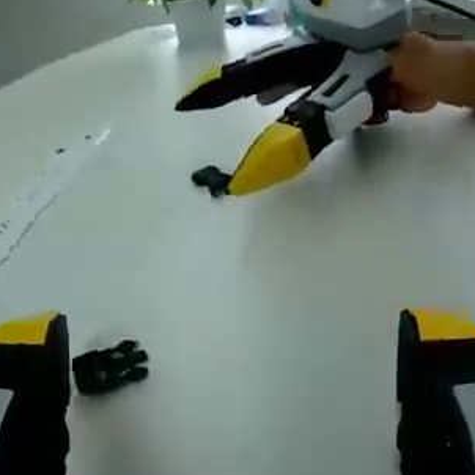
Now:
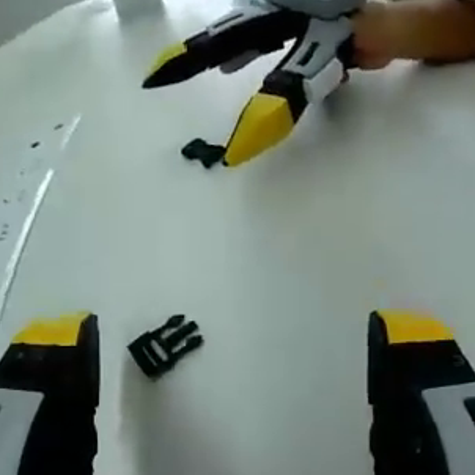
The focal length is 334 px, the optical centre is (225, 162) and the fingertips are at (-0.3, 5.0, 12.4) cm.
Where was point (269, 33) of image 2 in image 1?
[307, 66]
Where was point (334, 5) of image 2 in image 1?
[369, 35]
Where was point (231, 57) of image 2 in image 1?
[268, 88]
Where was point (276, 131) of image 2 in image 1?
[290, 163]
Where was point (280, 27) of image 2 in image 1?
[319, 60]
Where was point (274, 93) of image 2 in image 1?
[293, 123]
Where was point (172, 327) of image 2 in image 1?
[121, 352]
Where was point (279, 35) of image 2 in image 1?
[317, 69]
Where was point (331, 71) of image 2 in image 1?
[357, 105]
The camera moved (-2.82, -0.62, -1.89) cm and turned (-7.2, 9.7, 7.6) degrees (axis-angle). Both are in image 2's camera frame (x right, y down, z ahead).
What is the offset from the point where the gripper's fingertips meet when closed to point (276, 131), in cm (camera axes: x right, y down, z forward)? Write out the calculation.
Match in image 1: (290, 163)
Lens distortion: small
Without the rotation = (290, 163) rotated by (7.2, -9.7, -7.6) degrees = (230, 116)
Shift in x = 230 - 276 = -46 px
Pixels from centre = 230 - 225 = 5 px
Depth = (focal length · move right - pixels from centre · move ahead) / shift = (334 · (-2.82) - 5 · (-1.89)) / (-46) = (-941.88 - (-9.45)) / (-46) = -932.43 / (-46) = 20.3 cm
Right of the camera = (x - centre x) · depth / focal length = (276 - 225) · 20.3 / 334 = 3.1 cm
Down from the camera = (y - centre y) · depth / focal length = (131 - 162) · 20.3 / 334 = -1.9 cm
Offset = (right, down, depth) - fingertips = (3.1, -1.9, 20.3) - (-0.3, 5.0, 12.4) = (3.4, -6.9, 7.9) cm
If I closed now, would that point be between the fingertips? no
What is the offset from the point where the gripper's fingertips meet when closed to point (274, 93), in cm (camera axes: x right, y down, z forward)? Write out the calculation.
Match in image 1: (293, 123)
Lens distortion: small
Without the rotation = (293, 123) rotated by (7.2, -9.7, -7.6) degrees = (228, 76)
Shift in x = 228 - 274 = -46 px
Pixels from centre = 228 - 225 = 3 px
Depth = (focal length · move right - pixels from centre · move ahead) / shift = (334 · (-2.82) - 3 · (-1.89)) / (-46) = (-941.88 - (-5.67)) / (-46) = -936.21 / (-46) = 20.4 cm
Right of the camera = (x - centre x) · depth / focal length = (274 - 225) · 20.4 / 334 = 3.0 cm
Down from the camera = (y - centre y) · depth / focal length = (93 - 162) · 20.4 / 334 = -4.2 cm
Offset = (right, down, depth) - fingertips = (3.0, -4.2, 20.4) - (-0.3, 5.0, 12.4) = (3.3, -9.2, 8.0) cm
If I closed now, would that point be between the fingertips? no
